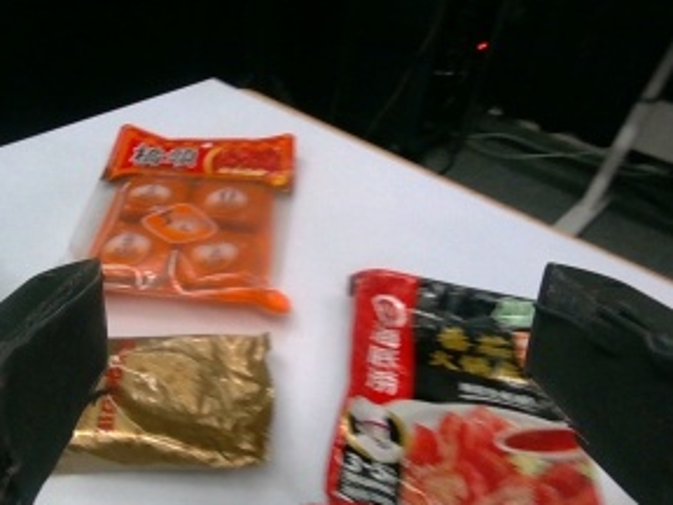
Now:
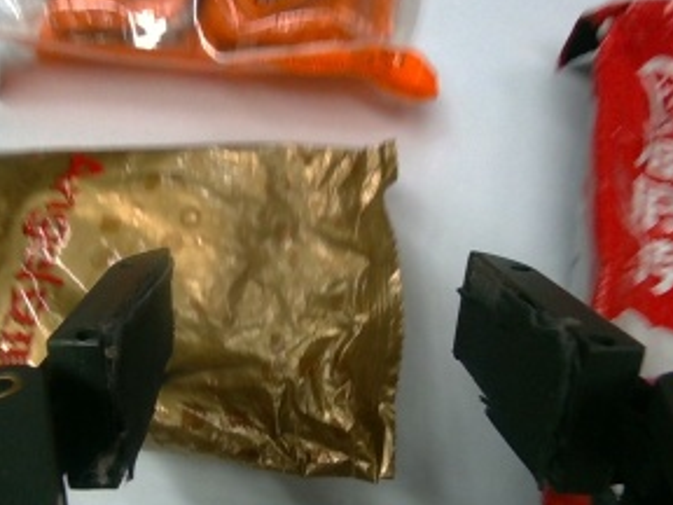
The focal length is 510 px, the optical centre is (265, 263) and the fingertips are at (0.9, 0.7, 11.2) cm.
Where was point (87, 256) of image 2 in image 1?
[133, 384]
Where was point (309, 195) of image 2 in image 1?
[232, 357]
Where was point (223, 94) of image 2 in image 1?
[186, 311]
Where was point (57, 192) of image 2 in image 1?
[116, 357]
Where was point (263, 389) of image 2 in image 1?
[215, 438]
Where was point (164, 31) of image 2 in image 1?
[154, 280]
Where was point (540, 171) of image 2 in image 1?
[340, 344]
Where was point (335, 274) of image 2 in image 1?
[244, 391]
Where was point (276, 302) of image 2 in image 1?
[219, 404]
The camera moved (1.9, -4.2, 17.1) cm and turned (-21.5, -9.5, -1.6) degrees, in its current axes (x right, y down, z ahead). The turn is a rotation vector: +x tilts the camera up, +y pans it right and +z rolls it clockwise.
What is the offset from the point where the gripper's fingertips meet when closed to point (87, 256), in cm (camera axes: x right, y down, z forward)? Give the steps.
Same point in image 1: (133, 384)
Lens distortion: small
Corrected for the turn = (133, 384) rotated by (21.5, 9.5, 1.6) degrees = (222, 186)
Shift in x = 222 - 87 = 135 px
Pixels from centre = 222 - 265 = -43 px
Depth = (focal length * move right - pixels from centre * move ahead) / shift = (510 * 1.9 - (-43) * 17.1) / 135 = (969 - (-735.3)) / 135 = 1704.3 / 135 = 12.6 cm
Right of the camera = (x - centre x) * depth / focal length = (87 - 265) * 12.6 / 510 = -4.4 cm
Down from the camera = (y - centre y) * depth / focal length = (256 - 263) * 12.6 / 510 = -0.2 cm
Offset = (right, down, depth) - fingertips = (-4.4, -0.2, 12.6) - (0.9, 0.7, 11.2) = (-5.3, -0.9, 1.4) cm
Between the fingers? no
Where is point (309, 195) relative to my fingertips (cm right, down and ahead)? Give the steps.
Same point in image 1: (232, 357)
Lens distortion: small
Corrected for the turn = (232, 357) rotated by (21.5, 9.5, 1.6) degrees = (318, 163)
Shift in y = 163 - 195 = -32 px
Pixels from centre = 163 - 263 = -100 px
Depth = (focal length * move down - pixels from centre * move ahead) / shift = (510 * (-4.2) - (-100) * 17.1) / (-32) = (-2142 - (-1710)) / (-32) = -432 / (-32) = 13.5 cm
Right of the camera = (x - centre x) * depth / focal length = (309 - 265) * 13.5 / 510 = 1.2 cm
Down from the camera = (y - centre y) * depth / focal length = (195 - 263) * 13.5 / 510 = -1.8 cm
Offset = (right, down, depth) - fingertips = (1.2, -1.8, 13.5) - (0.9, 0.7, 11.2) = (0.3, -2.5, 2.3) cm
Between the fingers? no
